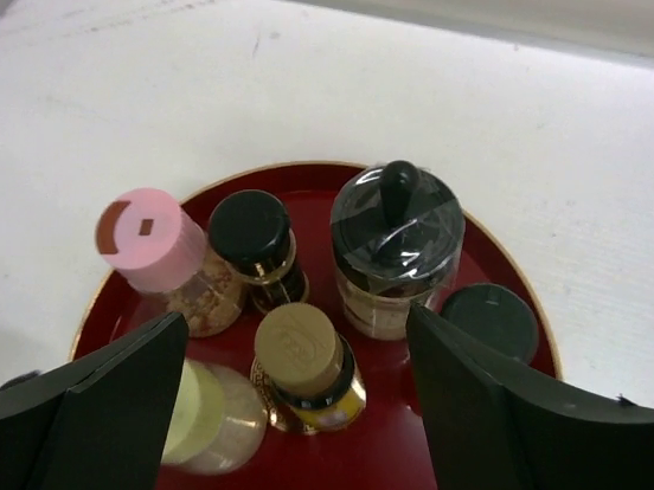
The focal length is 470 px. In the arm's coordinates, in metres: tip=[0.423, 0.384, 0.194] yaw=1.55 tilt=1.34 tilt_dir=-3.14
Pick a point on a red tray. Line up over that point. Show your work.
Red tray: pixel (360, 481)
Spot straight below the gripper: (300, 329)
Gap right in the image: about 0.014 m
Gap up in the image: about -0.044 m
Image right, in the arm's axes = (cos(yaw), sin(yaw)) = (cos(1.55), sin(1.55)) = (0.021, 1.000)
Image up, in the arm's axes = (-sin(yaw), cos(yaw)) = (-1.000, 0.021)
Move = gap right * image right + gap up * image up = 0.014 * (0.021, 1.000) + (-0.044) * (-1.000, 0.021) = (0.044, 0.013) m
Target = tip + move = (0.423, 0.384) + (0.044, 0.013) = (0.467, 0.397) m
Length of the move = sqrt(0.044^2 + 0.013^2) = 0.046 m
Lined up before moving (within 0.02 m)? 0.046 >= 0.02, so no
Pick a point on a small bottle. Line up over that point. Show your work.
Small bottle: pixel (149, 240)
Spot straight below the gripper: (300, 329)
Gap right in the image: about -0.080 m
Gap up in the image: about 0.063 m
Image right, in the arm's axes = (cos(yaw), sin(yaw)) = (cos(1.55), sin(1.55)) = (0.021, 1.000)
Image up, in the arm's axes = (-sin(yaw), cos(yaw)) = (-1.000, 0.021)
Move = gap right * image right + gap up * image up = -0.080 * (0.021, 1.000) + 0.063 * (-1.000, 0.021) = (-0.065, -0.079) m
Target = tip + move = (0.423, 0.384) + (-0.065, -0.079) = (0.358, 0.305) m
Length of the move = sqrt((-0.065)^2 + (-0.079)^2) = 0.102 m
Lined up before moving (within 0.02 m)? 0.102 >= 0.02, so no
